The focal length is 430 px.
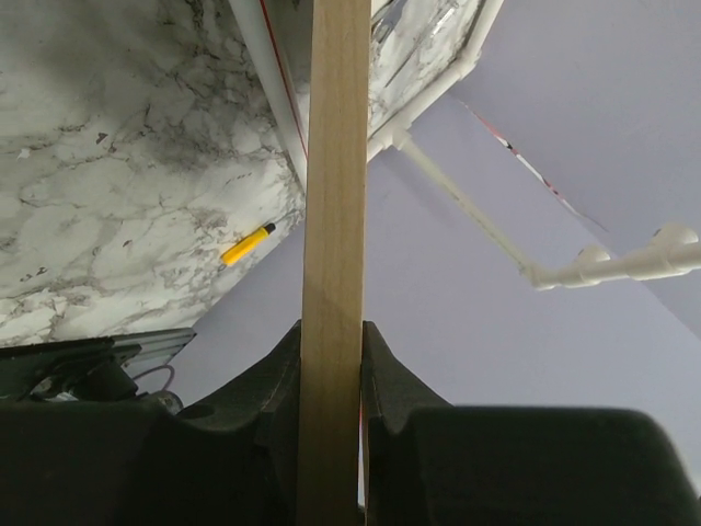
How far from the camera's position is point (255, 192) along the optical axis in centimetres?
55.0

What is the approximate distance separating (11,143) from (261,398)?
0.795 feet

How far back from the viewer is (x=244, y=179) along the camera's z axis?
0.50 meters

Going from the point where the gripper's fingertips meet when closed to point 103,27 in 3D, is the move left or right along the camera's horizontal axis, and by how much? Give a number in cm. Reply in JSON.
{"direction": "left", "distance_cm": 12.1}

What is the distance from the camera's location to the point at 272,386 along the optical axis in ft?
0.28

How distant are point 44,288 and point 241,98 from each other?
0.23 meters

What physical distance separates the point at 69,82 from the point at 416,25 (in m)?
0.42

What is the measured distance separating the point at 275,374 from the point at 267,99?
32.1cm

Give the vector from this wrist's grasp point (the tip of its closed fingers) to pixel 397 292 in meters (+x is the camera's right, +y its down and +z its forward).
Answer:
(0.096, 0.030, 0.747)

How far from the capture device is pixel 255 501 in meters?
0.06

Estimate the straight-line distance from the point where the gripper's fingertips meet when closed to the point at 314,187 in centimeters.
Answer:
5.6

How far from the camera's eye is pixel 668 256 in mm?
425

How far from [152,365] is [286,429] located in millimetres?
858

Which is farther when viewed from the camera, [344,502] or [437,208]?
[437,208]

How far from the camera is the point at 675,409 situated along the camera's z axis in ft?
2.93

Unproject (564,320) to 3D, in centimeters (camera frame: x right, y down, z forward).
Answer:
(44.2, 11.0, 89.8)

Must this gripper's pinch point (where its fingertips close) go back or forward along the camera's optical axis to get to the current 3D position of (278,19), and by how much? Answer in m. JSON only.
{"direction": "forward", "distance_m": 0.121}

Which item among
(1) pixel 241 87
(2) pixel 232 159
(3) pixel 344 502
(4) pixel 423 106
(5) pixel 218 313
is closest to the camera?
(3) pixel 344 502

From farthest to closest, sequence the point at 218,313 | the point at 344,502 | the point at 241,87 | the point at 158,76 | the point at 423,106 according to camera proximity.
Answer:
the point at 218,313, the point at 423,106, the point at 241,87, the point at 158,76, the point at 344,502

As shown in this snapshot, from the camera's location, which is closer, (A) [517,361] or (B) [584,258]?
(B) [584,258]

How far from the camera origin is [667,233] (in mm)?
447

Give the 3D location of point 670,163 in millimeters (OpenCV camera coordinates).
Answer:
(470, -155, 629)

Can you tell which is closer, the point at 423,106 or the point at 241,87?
the point at 241,87

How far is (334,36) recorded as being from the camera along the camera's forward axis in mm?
110

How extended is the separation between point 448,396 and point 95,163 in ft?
2.54

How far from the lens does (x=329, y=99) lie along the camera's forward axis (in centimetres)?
11.0

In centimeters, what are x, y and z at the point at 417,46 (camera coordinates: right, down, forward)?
(8.7, -30.2, 58.2)
